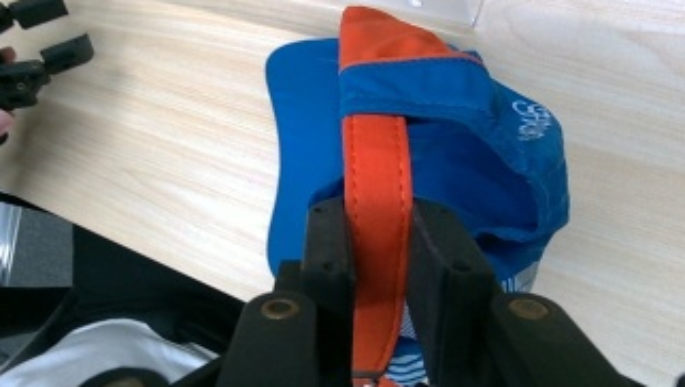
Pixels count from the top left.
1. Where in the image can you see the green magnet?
Not in the image.
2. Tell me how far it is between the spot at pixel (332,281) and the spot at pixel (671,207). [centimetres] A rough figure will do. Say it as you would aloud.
Twenty-eight centimetres.
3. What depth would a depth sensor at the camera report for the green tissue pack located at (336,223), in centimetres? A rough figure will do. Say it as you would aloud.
Not visible.
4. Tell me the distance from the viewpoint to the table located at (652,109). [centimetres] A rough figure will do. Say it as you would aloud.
Twenty-seven centimetres.
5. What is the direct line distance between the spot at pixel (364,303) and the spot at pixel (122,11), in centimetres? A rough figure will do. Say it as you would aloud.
Forty centimetres.
